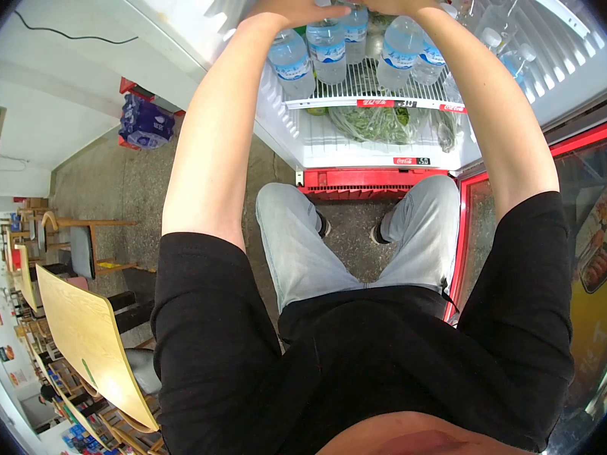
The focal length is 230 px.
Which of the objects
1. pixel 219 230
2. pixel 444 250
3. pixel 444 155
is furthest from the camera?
pixel 444 155

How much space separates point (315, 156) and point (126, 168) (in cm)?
152.8

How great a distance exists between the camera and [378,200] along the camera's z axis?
1059mm

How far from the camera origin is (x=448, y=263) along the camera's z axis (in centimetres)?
48.8

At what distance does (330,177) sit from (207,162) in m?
0.651

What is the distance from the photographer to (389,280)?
0.528 m

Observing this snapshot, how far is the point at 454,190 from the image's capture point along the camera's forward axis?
1.656ft

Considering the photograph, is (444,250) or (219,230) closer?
(219,230)

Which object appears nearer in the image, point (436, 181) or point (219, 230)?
point (219, 230)

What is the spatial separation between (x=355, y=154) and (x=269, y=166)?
550 millimetres

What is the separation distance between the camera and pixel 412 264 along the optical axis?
0.515 m

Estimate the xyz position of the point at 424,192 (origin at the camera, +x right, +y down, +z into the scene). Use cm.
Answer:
(31.2, -9.0, 53.8)

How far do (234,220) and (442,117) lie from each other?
733 mm

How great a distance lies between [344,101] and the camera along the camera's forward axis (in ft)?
1.363

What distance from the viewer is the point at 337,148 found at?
0.706 m

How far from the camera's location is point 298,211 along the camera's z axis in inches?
22.55

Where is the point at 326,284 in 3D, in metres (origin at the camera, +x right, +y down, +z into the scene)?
(0.055, 0.138, 0.551)

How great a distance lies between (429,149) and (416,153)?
2.13 inches

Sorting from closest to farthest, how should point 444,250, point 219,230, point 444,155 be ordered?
point 219,230 → point 444,250 → point 444,155

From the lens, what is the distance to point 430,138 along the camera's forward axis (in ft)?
2.144

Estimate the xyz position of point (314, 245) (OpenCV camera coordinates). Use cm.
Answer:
(2.6, 4.4, 56.3)

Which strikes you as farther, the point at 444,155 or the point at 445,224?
the point at 444,155

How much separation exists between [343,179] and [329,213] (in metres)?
0.321
